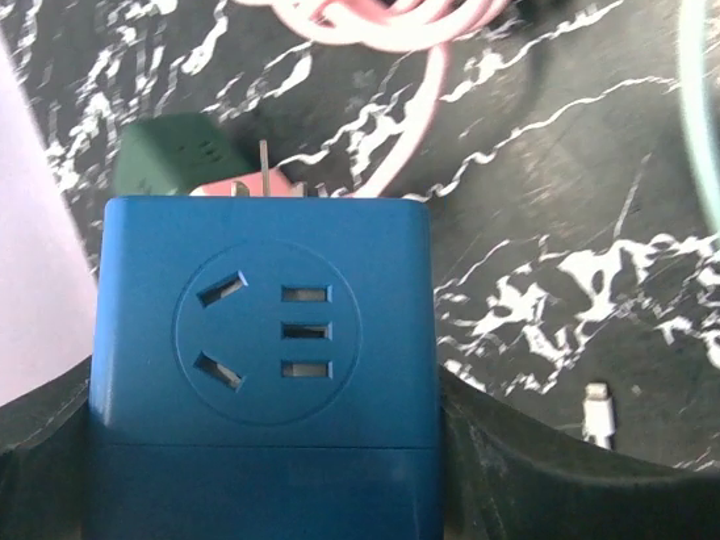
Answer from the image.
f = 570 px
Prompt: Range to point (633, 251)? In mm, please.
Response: Somewhere near 218 mm.

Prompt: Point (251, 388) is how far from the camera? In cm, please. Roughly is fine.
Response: 9 cm.

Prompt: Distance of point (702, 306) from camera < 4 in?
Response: no

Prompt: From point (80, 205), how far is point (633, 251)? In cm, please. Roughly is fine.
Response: It comes to 49 cm.

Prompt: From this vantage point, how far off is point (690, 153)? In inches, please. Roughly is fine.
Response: Maybe 8 in.

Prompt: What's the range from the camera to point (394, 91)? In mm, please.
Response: Roughly 265 mm.

